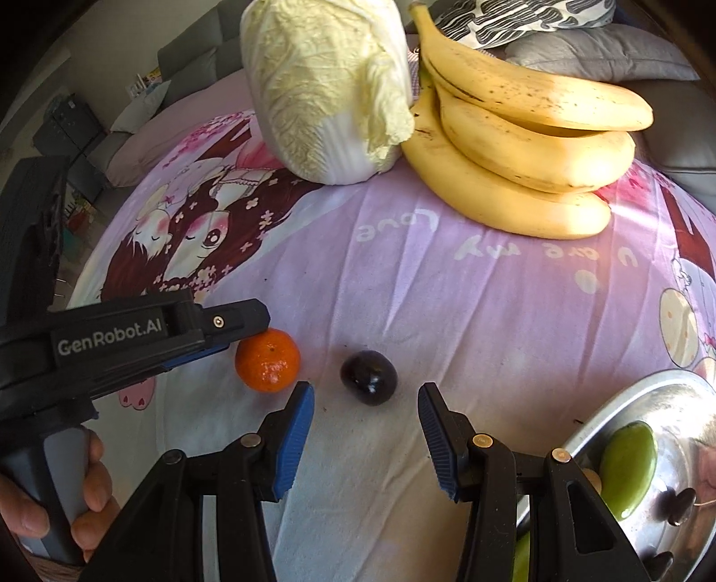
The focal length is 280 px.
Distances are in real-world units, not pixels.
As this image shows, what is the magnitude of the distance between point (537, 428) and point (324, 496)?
11.7cm

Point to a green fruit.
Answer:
[627, 466]

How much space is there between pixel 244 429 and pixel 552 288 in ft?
0.673

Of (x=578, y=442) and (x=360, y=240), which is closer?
(x=578, y=442)

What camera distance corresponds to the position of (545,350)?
0.411 ft

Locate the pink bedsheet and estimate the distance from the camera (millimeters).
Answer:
(402, 278), 161 millimeters

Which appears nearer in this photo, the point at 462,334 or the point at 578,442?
the point at 578,442

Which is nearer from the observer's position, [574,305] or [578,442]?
[578,442]

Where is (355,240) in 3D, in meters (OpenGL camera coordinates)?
(-0.005, 0.050, -0.179)

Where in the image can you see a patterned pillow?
(514, 17)

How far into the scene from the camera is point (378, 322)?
0.506ft

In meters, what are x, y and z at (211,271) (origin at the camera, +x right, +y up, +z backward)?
(-0.127, 0.038, -0.205)

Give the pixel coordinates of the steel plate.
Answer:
[662,394]

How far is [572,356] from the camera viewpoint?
0.119 m

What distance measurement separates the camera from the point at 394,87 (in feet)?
0.327

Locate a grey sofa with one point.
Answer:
[193, 53]

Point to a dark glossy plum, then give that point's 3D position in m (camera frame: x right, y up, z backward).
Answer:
[368, 377], at (0.003, -0.029, -0.126)

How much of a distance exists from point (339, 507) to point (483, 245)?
0.176 metres

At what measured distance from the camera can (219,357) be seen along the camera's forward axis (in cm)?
17.0

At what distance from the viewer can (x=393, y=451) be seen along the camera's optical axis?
126 millimetres

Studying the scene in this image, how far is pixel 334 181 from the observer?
19.5 centimetres

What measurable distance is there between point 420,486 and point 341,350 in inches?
3.37

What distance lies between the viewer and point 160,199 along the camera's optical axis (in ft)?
0.900
